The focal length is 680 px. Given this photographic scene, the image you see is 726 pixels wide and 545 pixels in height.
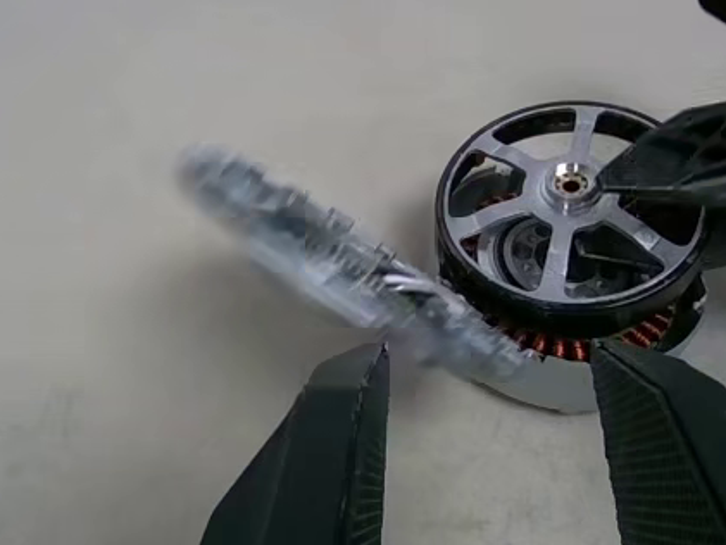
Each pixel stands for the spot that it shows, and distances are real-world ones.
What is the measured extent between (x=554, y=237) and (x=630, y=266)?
2.3cm

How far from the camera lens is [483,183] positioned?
21.5 centimetres

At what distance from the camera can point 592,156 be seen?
0.210 meters

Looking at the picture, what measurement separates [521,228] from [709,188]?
5.2cm

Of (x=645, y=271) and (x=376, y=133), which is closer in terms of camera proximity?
(x=645, y=271)

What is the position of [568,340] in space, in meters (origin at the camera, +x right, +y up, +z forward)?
(0.057, -0.019, 0.184)

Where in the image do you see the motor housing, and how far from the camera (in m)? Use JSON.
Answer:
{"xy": [557, 302], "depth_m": 0.177}

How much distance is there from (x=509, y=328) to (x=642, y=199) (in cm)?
5.0

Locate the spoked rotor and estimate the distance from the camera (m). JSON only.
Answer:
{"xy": [571, 216], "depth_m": 0.190}

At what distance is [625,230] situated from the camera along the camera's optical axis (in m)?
0.183

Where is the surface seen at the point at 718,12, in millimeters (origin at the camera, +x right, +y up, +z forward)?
(115, 85, 215)

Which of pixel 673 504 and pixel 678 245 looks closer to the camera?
pixel 673 504

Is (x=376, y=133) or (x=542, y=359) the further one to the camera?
(x=376, y=133)

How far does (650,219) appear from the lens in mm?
184

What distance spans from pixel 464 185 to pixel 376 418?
136 mm

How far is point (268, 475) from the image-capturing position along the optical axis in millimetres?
69

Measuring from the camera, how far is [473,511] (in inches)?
7.43

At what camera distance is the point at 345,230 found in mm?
157

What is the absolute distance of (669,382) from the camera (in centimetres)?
7.6
